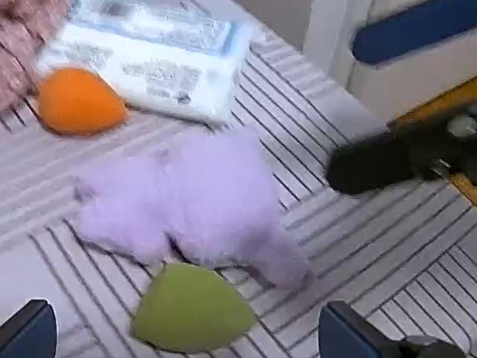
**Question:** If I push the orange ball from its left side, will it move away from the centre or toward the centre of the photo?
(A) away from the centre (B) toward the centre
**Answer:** B

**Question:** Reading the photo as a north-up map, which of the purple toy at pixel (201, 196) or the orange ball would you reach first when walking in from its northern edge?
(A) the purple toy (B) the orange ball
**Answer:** B

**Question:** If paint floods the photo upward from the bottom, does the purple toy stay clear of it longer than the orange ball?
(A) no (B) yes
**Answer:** A

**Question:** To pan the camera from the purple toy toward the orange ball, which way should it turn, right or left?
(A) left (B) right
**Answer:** A

